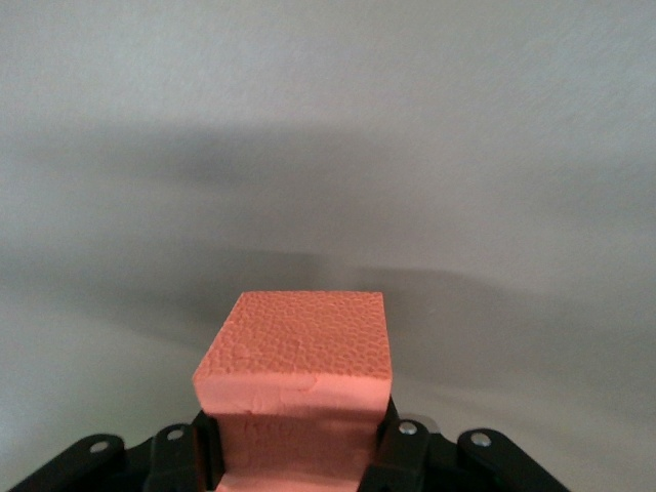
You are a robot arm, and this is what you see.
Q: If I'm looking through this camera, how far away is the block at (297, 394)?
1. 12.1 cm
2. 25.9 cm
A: 1
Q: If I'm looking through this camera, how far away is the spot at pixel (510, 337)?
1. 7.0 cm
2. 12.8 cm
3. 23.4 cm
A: 3
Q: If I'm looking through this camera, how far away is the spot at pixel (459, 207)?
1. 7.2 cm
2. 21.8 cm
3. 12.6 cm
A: 2
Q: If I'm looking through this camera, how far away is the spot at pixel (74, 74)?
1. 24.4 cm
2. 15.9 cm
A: 1
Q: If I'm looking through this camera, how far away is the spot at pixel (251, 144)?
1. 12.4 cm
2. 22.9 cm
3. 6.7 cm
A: 2
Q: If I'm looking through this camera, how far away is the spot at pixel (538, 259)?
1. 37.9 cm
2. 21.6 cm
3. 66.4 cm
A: 2
